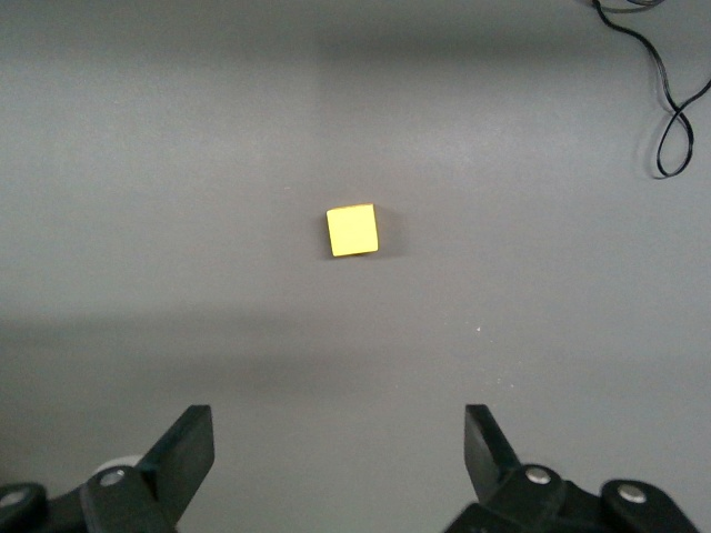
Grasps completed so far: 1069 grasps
am i right that point [579, 476] is further from camera than the block at [352, 229]
(yes/no) yes
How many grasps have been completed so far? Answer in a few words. 1069 grasps
Compute the depth of point [122, 120] in camera coordinates. I'd estimate 49.6 cm.
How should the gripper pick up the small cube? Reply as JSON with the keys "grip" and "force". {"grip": "close the fingers on two opposite sides", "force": "gentle"}
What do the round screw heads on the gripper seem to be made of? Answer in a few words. Silvery metal
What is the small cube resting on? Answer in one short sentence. The cube is resting on a plain grey surface.
what depth is point [331, 402] at Roughly 54.7 cm from the viewpoint.
